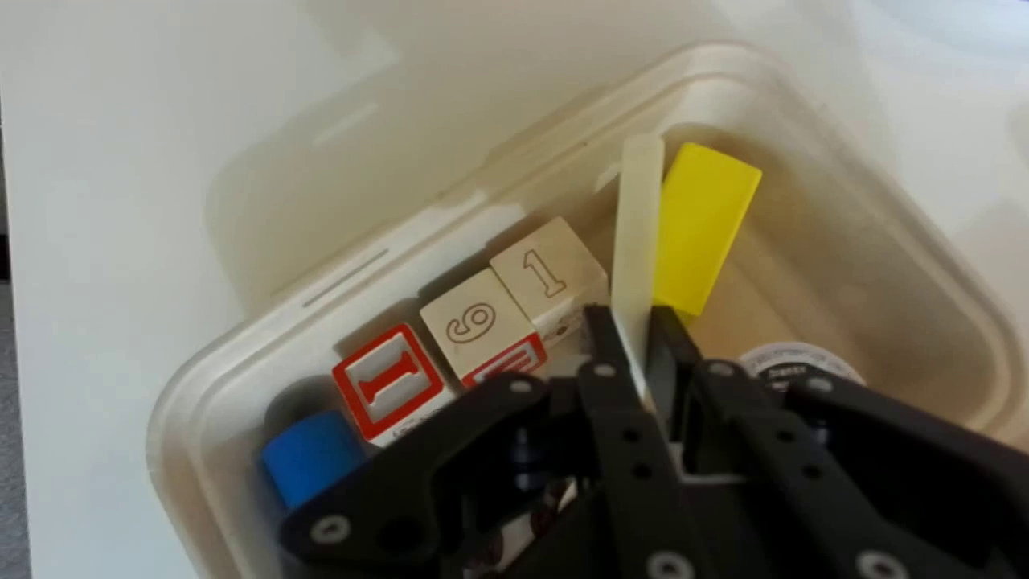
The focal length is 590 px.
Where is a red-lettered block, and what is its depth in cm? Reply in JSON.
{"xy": [393, 385], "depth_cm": 18.8}
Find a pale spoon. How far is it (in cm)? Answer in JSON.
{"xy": [638, 228], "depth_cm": 16.1}
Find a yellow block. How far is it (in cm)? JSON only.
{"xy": [707, 226], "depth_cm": 19.1}
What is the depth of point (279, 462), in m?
0.186
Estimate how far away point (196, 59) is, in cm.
27.5
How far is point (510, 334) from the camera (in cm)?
18.3
